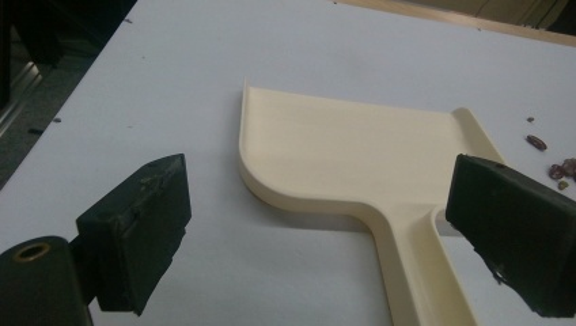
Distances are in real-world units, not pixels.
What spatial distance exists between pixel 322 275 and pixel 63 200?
0.129m

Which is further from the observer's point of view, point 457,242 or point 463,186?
point 457,242

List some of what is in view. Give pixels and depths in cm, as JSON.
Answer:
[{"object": "dustpan handle", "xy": [420, 270], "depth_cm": 15.0}]

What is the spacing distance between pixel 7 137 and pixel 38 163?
3.120 feet

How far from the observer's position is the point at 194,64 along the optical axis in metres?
0.227

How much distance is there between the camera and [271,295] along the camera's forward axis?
0.428 ft

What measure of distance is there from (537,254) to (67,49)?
1361 mm

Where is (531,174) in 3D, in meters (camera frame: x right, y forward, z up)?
(0.182, 0.219, -0.009)

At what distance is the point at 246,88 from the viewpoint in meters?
0.201

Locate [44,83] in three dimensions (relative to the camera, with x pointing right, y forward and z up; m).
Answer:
(-0.808, 0.967, 0.263)

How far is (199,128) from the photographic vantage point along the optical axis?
18.5 centimetres

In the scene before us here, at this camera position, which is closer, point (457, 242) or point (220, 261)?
point (220, 261)

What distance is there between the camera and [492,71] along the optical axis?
1.053 feet

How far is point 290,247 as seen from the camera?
146 mm

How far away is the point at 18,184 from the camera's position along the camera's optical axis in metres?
0.141

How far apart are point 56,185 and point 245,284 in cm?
10.5

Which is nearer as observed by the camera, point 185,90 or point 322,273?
point 322,273

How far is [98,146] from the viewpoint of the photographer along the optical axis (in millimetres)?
163
